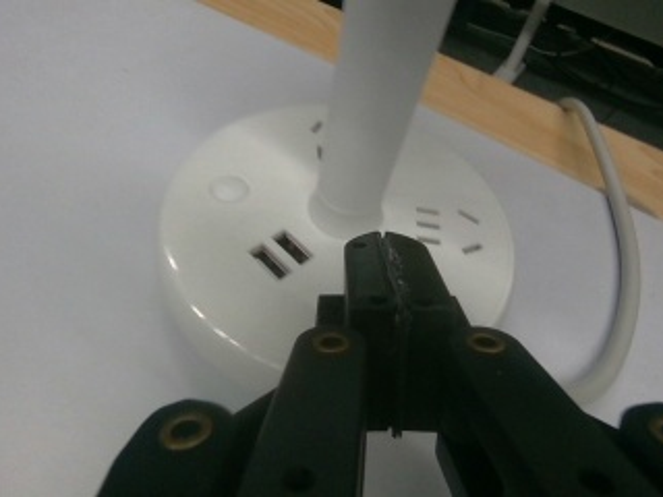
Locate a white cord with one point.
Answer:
[624,270]

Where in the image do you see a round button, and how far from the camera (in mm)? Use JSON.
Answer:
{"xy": [228, 189], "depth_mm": 146}

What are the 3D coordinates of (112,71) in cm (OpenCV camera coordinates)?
(-10.7, -8.7, 22.1)

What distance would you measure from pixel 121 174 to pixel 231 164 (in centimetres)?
5.9

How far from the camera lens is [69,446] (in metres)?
0.12

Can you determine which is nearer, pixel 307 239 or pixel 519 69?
pixel 307 239

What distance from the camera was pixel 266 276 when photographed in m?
0.13

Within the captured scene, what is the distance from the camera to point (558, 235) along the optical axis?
0.645 ft

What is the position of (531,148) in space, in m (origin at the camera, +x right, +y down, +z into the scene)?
(0.120, -0.060, 0.268)

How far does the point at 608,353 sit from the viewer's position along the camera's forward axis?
15.7 centimetres

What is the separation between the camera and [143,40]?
0.788 feet

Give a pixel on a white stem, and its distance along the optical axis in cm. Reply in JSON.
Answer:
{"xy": [376, 114], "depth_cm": 10.9}

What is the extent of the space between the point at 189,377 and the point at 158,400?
0.01 metres

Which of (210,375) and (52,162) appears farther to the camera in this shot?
(52,162)

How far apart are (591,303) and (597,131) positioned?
12.0 centimetres

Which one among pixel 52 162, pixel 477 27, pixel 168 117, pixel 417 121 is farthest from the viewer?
pixel 477 27

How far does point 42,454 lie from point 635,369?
0.19 m

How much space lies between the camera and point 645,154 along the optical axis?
0.919ft

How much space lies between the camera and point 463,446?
0.226 feet

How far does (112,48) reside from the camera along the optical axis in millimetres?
232
